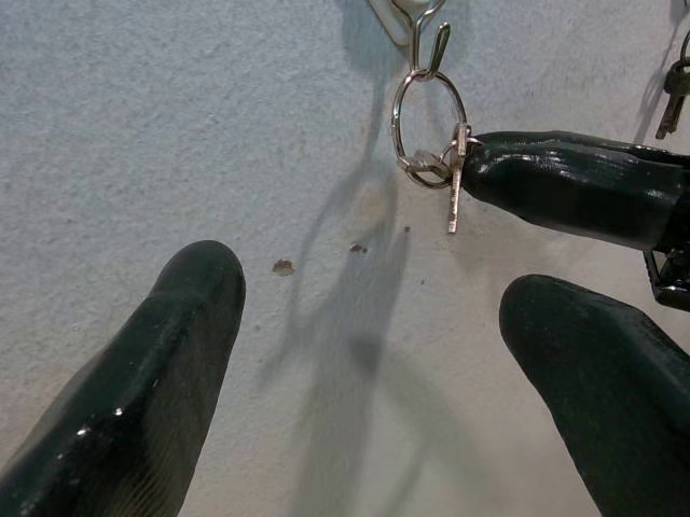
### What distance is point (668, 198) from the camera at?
about 12.8 centimeters

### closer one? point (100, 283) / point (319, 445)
point (100, 283)

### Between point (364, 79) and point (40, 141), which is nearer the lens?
point (40, 141)

